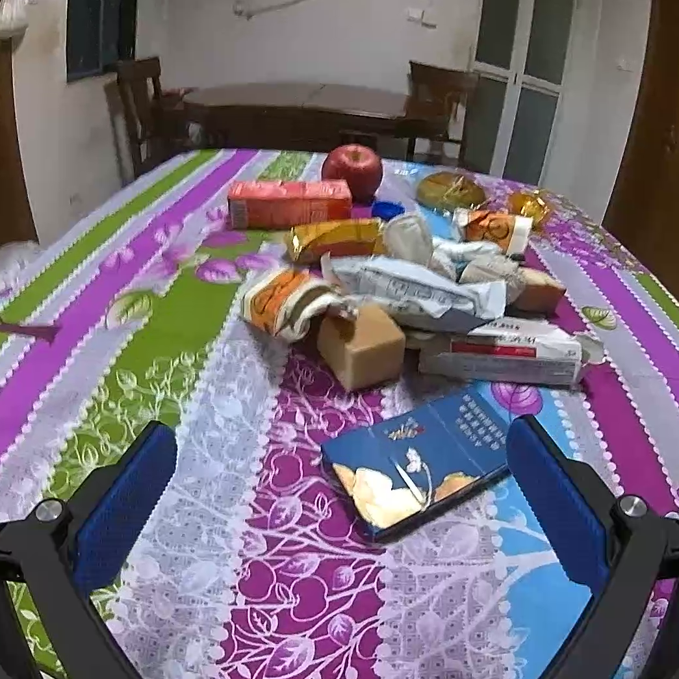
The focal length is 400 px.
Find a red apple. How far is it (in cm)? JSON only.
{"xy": [352, 170], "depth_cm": 47.4}
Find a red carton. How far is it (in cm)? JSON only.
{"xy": [288, 203], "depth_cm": 40.2}
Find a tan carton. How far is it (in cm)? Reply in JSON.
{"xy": [362, 343], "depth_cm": 22.6}
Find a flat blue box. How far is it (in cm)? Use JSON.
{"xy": [420, 460], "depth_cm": 18.6}
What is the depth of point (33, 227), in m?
1.175
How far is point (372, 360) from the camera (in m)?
0.231
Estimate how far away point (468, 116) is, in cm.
221.2
